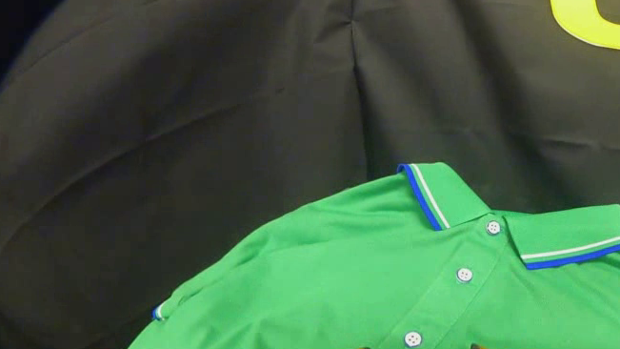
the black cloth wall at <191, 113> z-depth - 58.9 centimetres
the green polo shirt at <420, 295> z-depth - 15.6 centimetres
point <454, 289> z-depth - 15.1 centimetres
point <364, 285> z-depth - 17.6 centimetres
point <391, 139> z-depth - 76.9 centimetres
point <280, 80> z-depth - 65.5 centimetres
